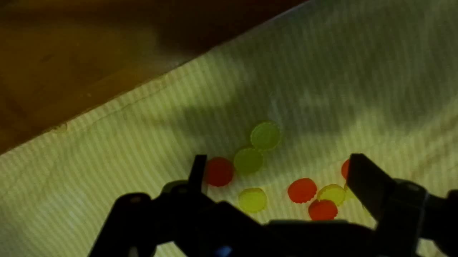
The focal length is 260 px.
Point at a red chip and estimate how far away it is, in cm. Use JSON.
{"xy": [323, 210], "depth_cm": 29.7}
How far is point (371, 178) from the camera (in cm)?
13.5
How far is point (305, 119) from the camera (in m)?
0.253
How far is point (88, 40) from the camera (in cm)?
22.9
